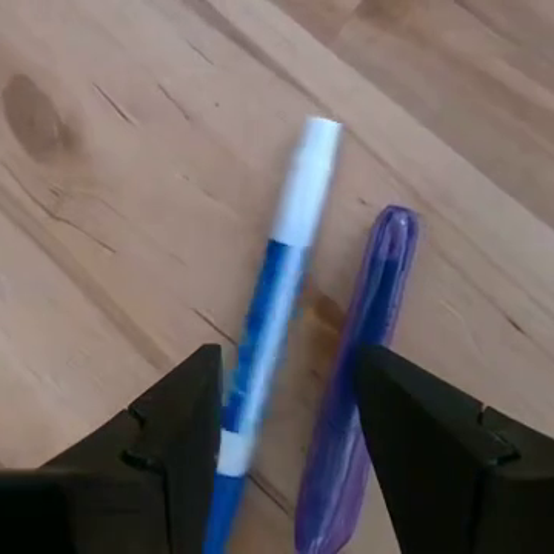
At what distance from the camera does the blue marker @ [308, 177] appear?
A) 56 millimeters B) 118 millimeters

B

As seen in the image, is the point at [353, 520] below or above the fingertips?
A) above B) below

B

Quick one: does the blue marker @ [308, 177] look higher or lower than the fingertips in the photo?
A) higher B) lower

A

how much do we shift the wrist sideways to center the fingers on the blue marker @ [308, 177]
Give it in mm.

3 millimeters right.

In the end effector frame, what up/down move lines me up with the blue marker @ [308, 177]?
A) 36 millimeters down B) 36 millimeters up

B

